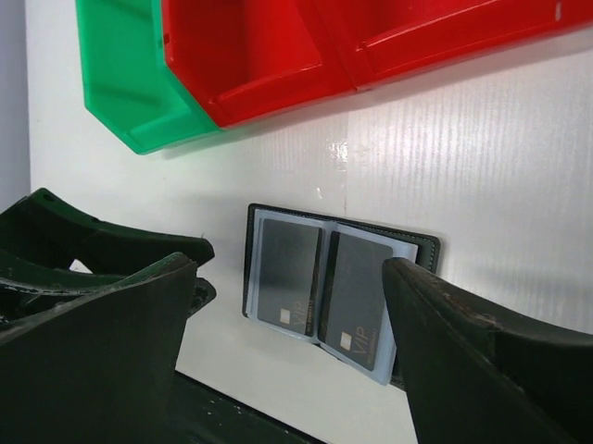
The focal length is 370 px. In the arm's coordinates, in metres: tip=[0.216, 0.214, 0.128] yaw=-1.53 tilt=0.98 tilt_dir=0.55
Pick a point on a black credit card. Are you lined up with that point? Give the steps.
Black credit card: at (353, 312)
Where the gripper would land if it went straight down: (387, 240)
Error right in the image ≈ -0.023 m
Error up in the image ≈ -0.052 m
Image right, in the arm's axes = (cos(yaw), sin(yaw)) = (cos(-1.53), sin(-1.53)) = (0.041, -0.999)
Image up, in the arm's axes = (-sin(yaw), cos(yaw)) = (0.999, 0.041)
Move = error right × image right + error up × image up = -0.023 × (0.041, -0.999) + (-0.052) × (0.999, 0.041) = (-0.053, 0.021) m
Goal = tip + move = (0.216, 0.214) + (-0.053, 0.021) = (0.163, 0.235) m
Length of the move = √((-0.053)² + 0.021²) = 0.057 m
Lined up (within 0.02 m)? 0.057 ≥ 0.02, so no
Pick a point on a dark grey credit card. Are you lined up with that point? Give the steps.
Dark grey credit card: at (291, 245)
Where the gripper would land if it went straight down: (387, 240)
Error right in the image ≈ -0.076 m
Error up in the image ≈ -0.010 m
Image right, in the arm's axes = (cos(yaw), sin(yaw)) = (cos(-1.53), sin(-1.53)) = (0.041, -0.999)
Image up, in the arm's axes = (-sin(yaw), cos(yaw)) = (0.999, 0.041)
Move = error right × image right + error up × image up = -0.076 × (0.041, -0.999) + (-0.010) × (0.999, 0.041) = (-0.013, 0.076) m
Goal = tip + move = (0.216, 0.214) + (-0.013, 0.076) = (0.203, 0.290) m
Length of the move = √((-0.013)² + 0.076²) = 0.077 m
Lined up (within 0.02 m)? 0.077 ≥ 0.02, so no
